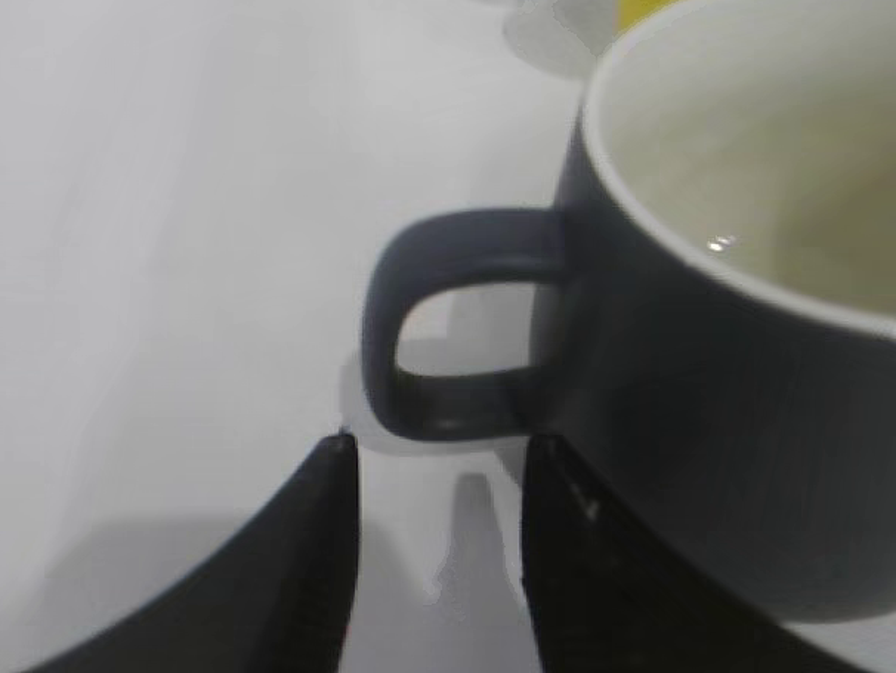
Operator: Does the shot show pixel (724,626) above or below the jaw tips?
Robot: Pixel (724,626) appears below the jaw tips in the shot.
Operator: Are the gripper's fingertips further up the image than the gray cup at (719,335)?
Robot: No.
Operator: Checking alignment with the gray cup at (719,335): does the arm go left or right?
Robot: I'd say right.
